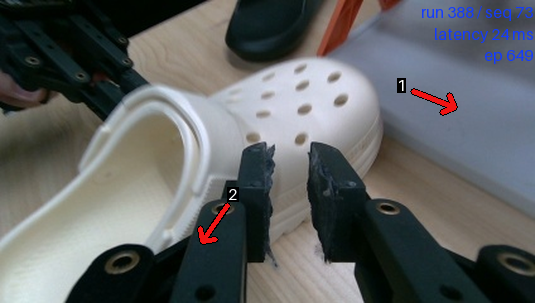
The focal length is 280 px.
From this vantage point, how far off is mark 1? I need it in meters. The range from the camera to mark 1 is 0.21 meters.
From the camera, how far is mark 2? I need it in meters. By my estimate, mark 2 is 0.06 meters from the camera.
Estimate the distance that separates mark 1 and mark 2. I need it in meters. The actual distance between mark 1 and mark 2 is close to 0.23 meters.
